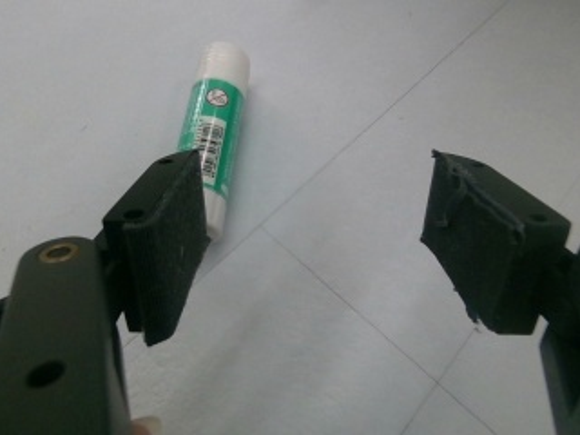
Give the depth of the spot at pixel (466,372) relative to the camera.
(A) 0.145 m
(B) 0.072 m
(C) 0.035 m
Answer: (A)
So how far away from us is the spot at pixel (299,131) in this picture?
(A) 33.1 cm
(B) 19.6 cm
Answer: (B)
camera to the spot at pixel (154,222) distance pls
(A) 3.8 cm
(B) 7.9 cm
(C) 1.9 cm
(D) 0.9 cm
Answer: (B)
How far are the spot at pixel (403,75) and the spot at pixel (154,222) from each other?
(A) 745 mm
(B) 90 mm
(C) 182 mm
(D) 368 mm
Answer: (C)
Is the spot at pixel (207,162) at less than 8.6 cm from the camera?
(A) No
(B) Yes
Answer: (A)
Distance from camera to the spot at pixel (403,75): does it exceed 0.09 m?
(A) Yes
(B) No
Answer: (A)
